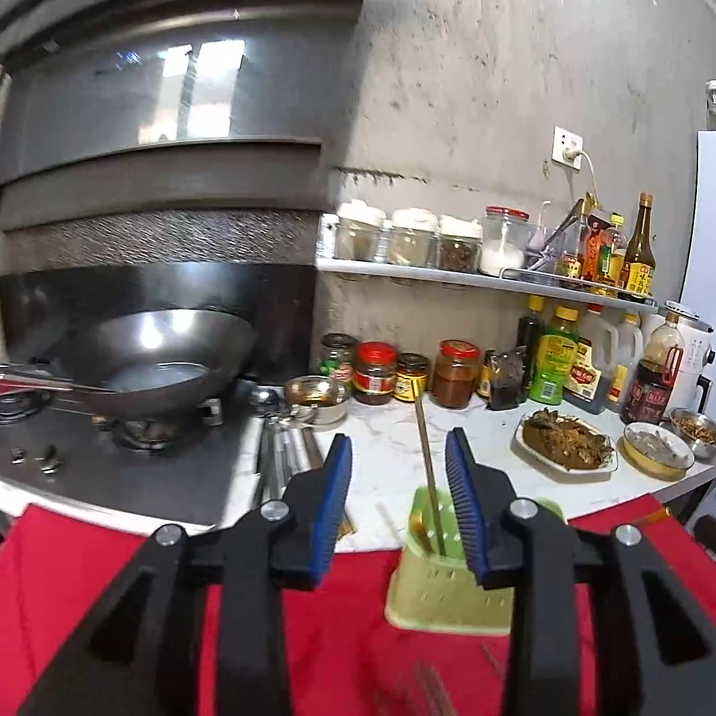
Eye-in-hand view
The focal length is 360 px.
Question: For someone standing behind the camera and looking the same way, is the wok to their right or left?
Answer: left

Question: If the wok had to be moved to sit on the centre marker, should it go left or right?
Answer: right

